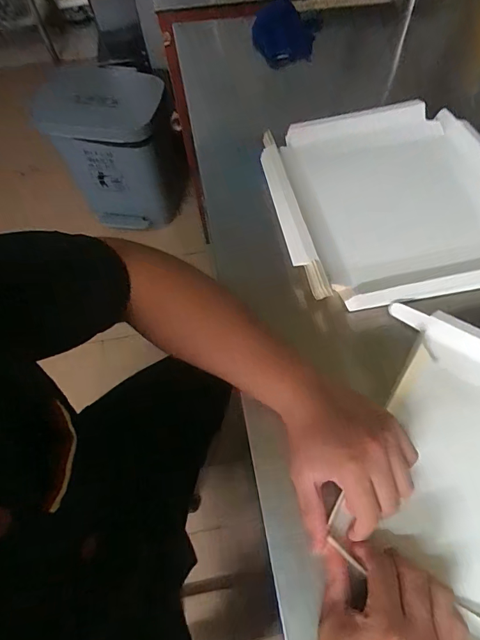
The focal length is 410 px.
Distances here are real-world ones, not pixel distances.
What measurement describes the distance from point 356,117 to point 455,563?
0.58 metres

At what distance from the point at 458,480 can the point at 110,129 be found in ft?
4.09

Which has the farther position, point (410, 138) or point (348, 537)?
point (410, 138)

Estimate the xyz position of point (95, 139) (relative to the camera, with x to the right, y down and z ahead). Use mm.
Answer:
(-430, -543, 1225)

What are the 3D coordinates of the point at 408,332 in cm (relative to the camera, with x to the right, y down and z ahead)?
(20.1, 1.4, 48.4)

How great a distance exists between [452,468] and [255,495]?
0.77 meters

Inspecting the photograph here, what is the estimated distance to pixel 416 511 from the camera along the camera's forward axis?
39.1 centimetres

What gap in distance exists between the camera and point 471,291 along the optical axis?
19.98 inches

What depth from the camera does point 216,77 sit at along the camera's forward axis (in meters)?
1.01

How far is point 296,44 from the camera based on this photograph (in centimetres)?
89.1

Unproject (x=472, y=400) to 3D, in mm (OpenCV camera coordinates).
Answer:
(243, 83, 426)

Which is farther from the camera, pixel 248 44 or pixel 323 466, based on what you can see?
pixel 248 44

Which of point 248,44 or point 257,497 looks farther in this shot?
point 257,497

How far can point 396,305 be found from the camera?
19.27 inches

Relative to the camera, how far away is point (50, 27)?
2058 millimetres

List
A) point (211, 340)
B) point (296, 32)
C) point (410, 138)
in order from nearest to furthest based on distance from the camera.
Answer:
point (211, 340) < point (410, 138) < point (296, 32)

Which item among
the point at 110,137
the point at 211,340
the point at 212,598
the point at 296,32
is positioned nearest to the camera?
the point at 211,340

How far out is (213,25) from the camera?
0.87m

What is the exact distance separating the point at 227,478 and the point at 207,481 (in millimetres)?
55

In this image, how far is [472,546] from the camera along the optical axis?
0.37 metres

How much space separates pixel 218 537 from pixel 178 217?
1025 mm

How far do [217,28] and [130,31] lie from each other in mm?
811

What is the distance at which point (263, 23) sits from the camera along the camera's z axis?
33.30 inches
